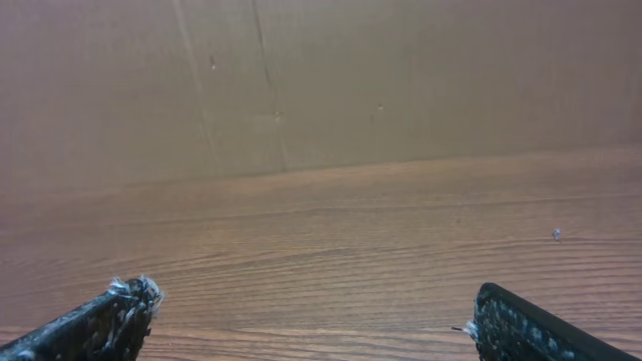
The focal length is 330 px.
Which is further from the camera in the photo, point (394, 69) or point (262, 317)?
point (394, 69)

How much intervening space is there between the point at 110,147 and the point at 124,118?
8.2cm

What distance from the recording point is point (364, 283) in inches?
13.80

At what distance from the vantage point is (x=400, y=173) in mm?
574

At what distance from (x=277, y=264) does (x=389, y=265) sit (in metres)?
0.14

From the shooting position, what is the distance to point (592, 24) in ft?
1.62

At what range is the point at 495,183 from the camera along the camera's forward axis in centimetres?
49.7

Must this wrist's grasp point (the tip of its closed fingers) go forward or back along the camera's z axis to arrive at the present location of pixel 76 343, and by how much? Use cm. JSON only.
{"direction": "back", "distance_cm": 3.1}

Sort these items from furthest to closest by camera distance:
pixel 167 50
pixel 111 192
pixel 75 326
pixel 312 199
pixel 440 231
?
pixel 111 192 → pixel 167 50 → pixel 312 199 → pixel 440 231 → pixel 75 326

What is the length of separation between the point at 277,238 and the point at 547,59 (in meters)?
0.51

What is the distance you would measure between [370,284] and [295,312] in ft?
0.28

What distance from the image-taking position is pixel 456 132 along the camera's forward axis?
58.8cm

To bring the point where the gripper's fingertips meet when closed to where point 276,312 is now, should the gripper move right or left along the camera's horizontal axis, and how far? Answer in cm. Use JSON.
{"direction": "left", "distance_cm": 4.2}

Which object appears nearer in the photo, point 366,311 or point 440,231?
point 366,311

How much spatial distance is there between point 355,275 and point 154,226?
35.9cm

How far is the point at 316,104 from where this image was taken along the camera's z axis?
599 mm

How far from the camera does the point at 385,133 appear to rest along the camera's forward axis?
1.985 ft

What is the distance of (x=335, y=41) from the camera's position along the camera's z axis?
1.804ft

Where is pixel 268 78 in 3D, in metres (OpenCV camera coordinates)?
(-0.090, -0.182, 0.590)

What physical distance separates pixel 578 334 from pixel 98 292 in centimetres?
48.3

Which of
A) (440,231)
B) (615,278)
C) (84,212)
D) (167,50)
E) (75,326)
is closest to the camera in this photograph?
(75,326)

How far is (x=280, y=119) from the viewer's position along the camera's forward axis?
0.62m

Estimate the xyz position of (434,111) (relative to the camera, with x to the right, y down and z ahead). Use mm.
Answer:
(208, -119, 578)

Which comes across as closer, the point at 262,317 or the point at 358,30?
the point at 262,317

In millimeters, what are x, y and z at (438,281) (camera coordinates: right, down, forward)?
(125, 106, 336)

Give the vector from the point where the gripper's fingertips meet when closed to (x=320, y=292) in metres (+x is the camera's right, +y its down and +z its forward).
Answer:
(0.003, 0.087, 0.253)

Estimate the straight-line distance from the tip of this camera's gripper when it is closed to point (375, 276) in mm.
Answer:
280
